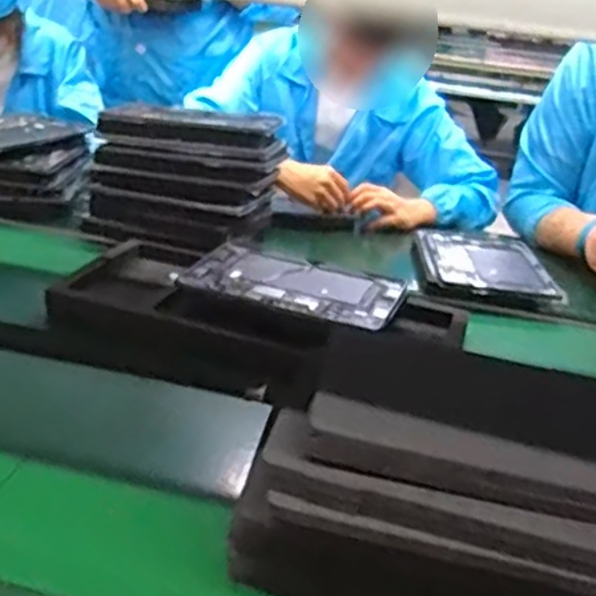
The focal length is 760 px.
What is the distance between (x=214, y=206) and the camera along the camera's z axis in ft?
3.559

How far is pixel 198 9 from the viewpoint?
1.566 meters

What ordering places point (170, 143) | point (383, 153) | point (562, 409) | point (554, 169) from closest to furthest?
1. point (562, 409)
2. point (170, 143)
3. point (554, 169)
4. point (383, 153)

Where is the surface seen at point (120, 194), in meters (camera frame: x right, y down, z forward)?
(-0.259, -0.150, 1.104)

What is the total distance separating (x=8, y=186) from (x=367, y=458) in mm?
915

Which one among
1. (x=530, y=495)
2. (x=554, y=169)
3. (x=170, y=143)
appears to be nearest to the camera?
(x=530, y=495)

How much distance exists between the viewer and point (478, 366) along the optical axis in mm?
602

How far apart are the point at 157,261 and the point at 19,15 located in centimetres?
74.3

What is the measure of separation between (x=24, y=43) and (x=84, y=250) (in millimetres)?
615

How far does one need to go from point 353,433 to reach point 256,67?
1.084m

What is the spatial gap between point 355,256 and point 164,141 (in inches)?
17.17

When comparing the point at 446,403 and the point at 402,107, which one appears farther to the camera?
the point at 402,107

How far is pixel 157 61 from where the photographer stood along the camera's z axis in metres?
1.637

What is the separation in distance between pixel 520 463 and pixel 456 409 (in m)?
0.096

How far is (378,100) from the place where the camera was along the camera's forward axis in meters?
1.432

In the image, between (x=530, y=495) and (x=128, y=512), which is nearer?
(x=530, y=495)

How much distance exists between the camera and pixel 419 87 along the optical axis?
4.793 feet

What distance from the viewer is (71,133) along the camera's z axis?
4.293 feet

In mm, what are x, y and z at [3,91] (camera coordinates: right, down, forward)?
(-617, -433, 1572)

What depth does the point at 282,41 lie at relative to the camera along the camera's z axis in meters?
1.461

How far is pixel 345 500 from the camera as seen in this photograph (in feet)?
1.583

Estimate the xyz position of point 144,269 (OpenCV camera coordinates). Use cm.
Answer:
(-20.9, -3.9, 103.5)

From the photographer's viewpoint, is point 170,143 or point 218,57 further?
point 218,57
